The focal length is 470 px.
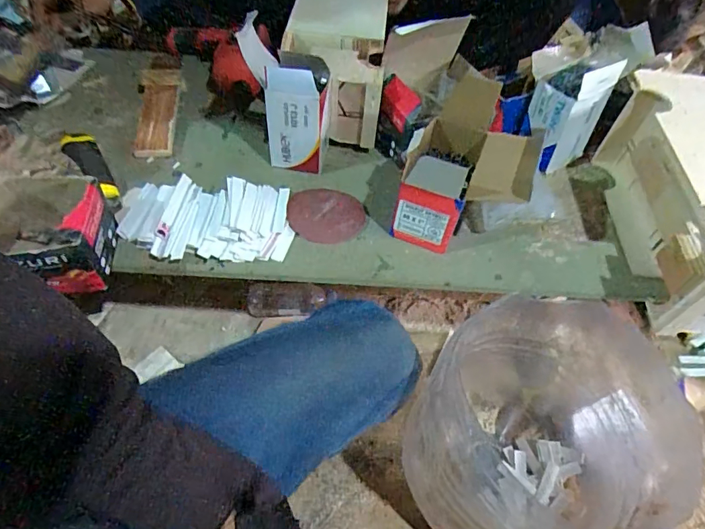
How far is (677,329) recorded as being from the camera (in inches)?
19.79

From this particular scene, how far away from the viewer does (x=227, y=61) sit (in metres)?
0.72

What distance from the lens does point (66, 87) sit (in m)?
0.73

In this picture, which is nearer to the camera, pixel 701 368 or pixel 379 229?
pixel 379 229

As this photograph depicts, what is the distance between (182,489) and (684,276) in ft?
1.73

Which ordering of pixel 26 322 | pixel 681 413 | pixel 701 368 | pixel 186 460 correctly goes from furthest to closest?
pixel 701 368
pixel 681 413
pixel 186 460
pixel 26 322

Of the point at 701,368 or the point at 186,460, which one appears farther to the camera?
the point at 701,368

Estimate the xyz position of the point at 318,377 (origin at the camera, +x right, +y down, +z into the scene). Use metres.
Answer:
(-0.034, 0.113, 0.464)

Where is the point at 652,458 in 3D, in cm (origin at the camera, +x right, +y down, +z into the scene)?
(31.7, 20.5, 49.6)

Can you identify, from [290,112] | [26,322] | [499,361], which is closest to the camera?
[26,322]

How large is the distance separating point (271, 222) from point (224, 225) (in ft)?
0.19

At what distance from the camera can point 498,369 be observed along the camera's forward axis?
0.69 metres

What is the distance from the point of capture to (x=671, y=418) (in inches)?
18.96

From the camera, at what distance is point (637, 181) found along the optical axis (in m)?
0.64

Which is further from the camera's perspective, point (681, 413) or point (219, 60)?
point (219, 60)

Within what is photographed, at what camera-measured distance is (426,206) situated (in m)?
0.53

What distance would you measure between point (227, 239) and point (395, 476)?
15.49 inches

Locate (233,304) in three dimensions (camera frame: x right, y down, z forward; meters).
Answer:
(-0.202, 0.067, 0.784)

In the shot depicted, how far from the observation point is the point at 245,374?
18.05 inches

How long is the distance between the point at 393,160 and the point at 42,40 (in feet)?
2.06

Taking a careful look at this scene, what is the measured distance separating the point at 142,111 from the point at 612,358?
70.1cm

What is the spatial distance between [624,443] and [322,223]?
17.13 inches

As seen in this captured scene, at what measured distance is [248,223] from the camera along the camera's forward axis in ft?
1.80
